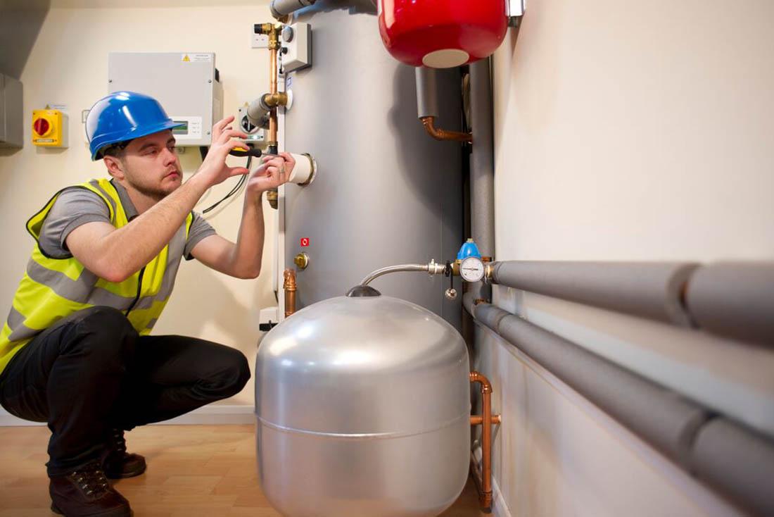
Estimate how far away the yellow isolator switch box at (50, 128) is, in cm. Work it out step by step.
Edge pixels: (49, 109), (49, 148)
Real size ~ 13.3 cm
Apparent size = 148 - 109 = 39 px
Focal length ~ 520 px
Distance = focal length * real size / apparent size = 520 * 13.3 / 39 = 177.3 cm
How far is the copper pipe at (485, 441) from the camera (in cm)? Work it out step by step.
Edge pixels: (484, 376), (484, 512)
Real size ~ 26.0 cm
Apparent size = 512 - 376 = 136 px
Distance = focal length * real size / apparent size = 520 * 26.0 / 136 = 99.4 cm
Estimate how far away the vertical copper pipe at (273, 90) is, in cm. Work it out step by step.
Edge pixels: (272, 43), (272, 146)
Real size ~ 27.4 cm
Apparent size = 146 - 43 = 103 px
Distance = focal length * real size / apparent size = 520 * 27.4 / 103 = 138.3 cm
